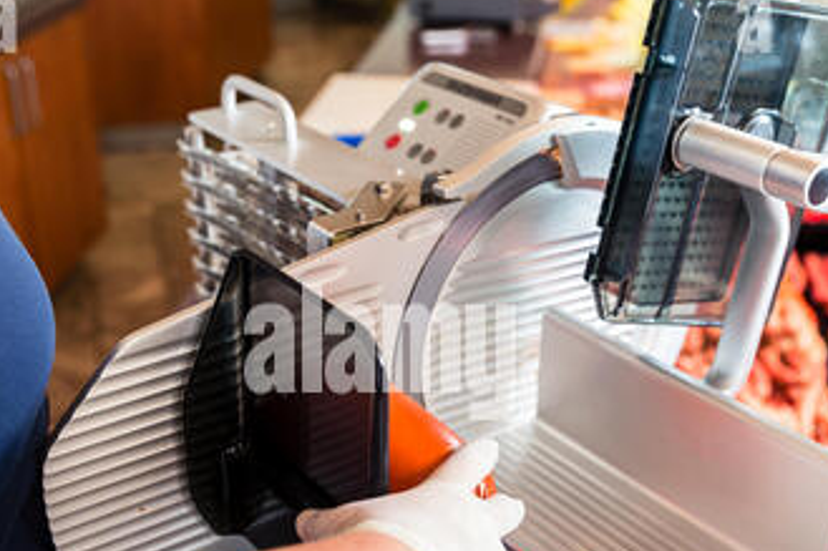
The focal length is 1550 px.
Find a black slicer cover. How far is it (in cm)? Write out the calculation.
Pixel: (733, 91)
Edges: (610, 318), (796, 6)
Span in pixels = sqrt((796 - 610)^2 + (318 - 6)^2) = 363 px
Physical span: about 23.9 cm
Depth = focal length * physical span / span in pixels = 1550 * 23.9 / 363 = 102.1 cm
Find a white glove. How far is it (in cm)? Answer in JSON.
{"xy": [446, 542], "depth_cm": 81.3}
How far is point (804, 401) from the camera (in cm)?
141.7
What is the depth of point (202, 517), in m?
1.037
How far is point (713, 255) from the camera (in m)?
1.076
